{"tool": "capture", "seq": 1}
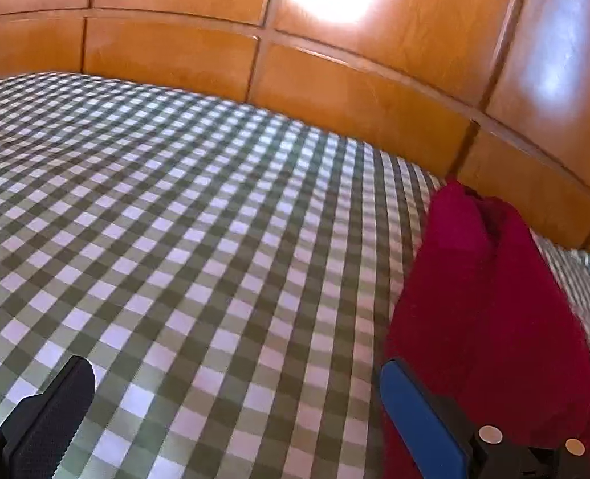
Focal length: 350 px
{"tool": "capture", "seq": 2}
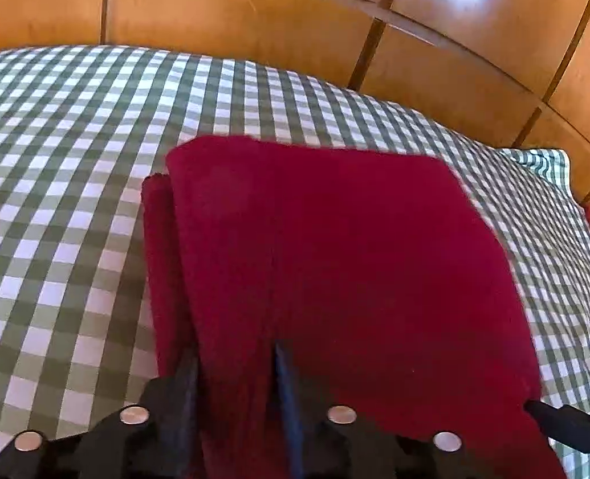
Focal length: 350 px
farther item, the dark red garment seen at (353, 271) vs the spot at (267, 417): The dark red garment seen at (353, 271).
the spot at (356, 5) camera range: 438 millimetres.
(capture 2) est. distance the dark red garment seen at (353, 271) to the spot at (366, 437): 93 millimetres.
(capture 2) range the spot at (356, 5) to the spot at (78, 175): 452 millimetres.
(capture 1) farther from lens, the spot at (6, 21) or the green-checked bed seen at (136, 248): The spot at (6, 21).
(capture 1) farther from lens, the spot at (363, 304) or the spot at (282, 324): The spot at (363, 304).
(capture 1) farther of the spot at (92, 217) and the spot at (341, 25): The spot at (341, 25).
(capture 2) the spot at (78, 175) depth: 221 millimetres.
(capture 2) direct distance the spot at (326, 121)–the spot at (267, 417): 339 millimetres.
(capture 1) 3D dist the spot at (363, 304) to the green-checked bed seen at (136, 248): 174 millimetres.
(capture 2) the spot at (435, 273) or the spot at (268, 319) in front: The spot at (268, 319).
